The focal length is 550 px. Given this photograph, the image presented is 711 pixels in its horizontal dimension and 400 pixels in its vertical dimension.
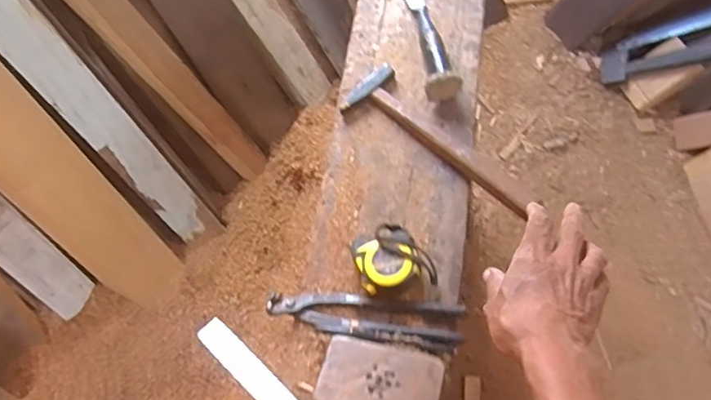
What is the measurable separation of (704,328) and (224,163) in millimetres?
1065

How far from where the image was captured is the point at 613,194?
4.131ft

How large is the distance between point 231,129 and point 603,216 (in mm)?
849

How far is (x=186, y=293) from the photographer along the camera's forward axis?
3.463 feet

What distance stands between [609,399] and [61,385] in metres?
1.01

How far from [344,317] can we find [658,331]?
86.5cm

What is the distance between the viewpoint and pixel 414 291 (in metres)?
0.63

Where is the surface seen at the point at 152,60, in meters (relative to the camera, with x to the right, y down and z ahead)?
(-0.339, -0.234, 0.942)

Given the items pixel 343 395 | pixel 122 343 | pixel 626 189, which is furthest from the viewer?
pixel 626 189

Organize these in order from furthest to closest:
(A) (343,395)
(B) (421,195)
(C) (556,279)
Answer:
(B) (421,195), (A) (343,395), (C) (556,279)

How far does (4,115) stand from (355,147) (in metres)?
0.50

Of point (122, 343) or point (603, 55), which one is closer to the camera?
point (122, 343)

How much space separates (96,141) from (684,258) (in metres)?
1.20

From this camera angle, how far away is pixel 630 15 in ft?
4.35

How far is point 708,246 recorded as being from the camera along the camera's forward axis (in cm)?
119.2

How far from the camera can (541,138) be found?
4.314 ft

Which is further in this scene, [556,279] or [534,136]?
[534,136]

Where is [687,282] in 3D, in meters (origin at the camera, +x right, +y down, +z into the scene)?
(0.735, 0.183, 1.192)

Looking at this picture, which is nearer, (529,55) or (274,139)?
(274,139)

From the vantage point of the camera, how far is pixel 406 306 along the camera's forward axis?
0.62 m

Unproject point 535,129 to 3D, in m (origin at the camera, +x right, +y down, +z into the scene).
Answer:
(0.440, -0.172, 1.319)

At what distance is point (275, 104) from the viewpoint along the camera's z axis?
114.7 centimetres

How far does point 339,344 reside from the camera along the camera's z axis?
23.30 inches
